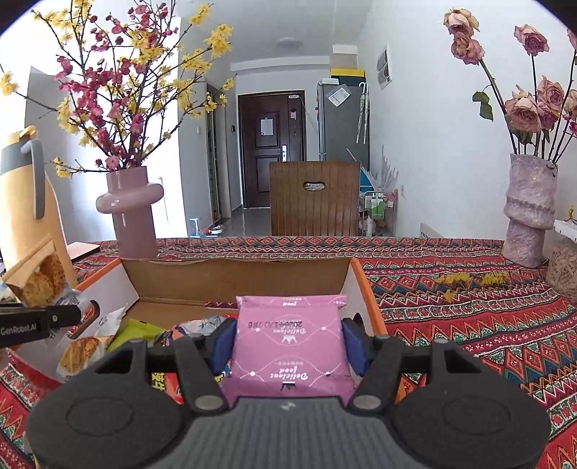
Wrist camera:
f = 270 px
Between pixel (140, 145) and pixel (192, 219), the one that lies farther from the camera is pixel (192, 219).
Between pixel (477, 73) and pixel (291, 390), the more distant from the lens is pixel (477, 73).
Relative to the camera, pixel (102, 92) sits at a depth of 0.30 m.
From the lens, pixel (429, 452) is about 0.04 m away.
From the lens, pixel (85, 194) is about 2.60 m away.
